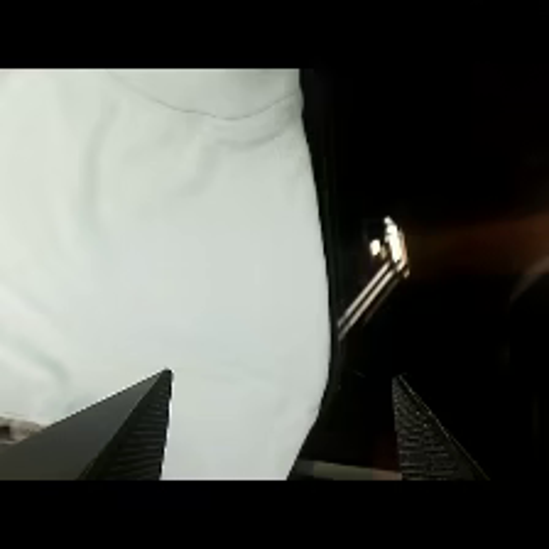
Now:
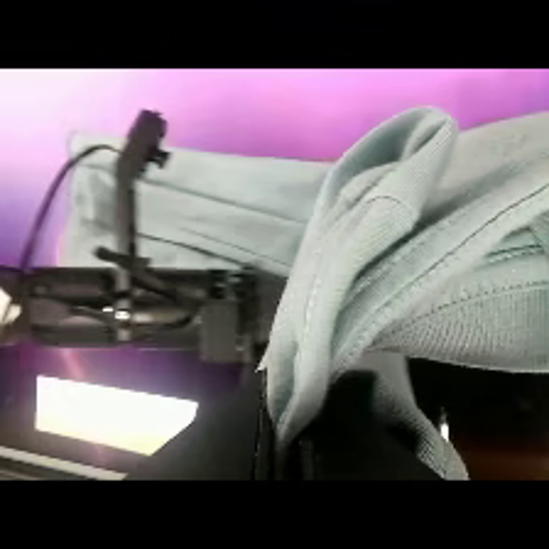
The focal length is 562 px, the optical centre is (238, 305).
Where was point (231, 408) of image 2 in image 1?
on the gripper
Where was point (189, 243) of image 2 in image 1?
out of view
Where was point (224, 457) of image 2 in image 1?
on the gripper
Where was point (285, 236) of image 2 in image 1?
out of view
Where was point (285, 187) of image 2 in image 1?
out of view
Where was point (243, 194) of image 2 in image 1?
out of view
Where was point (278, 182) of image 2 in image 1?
out of view
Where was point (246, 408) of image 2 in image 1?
on the gripper
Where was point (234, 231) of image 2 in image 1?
out of view
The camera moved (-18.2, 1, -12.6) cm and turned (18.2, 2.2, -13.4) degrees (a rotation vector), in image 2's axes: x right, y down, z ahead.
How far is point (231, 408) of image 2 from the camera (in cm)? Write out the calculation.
Same point in image 1: it moves with the camera, so can't triangulate
Estimated depth ≈ 13.5 cm
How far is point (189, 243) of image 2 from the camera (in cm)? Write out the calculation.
Same point in image 1: out of view, so can't triangulate
Estimated depth ≈ 47.1 cm
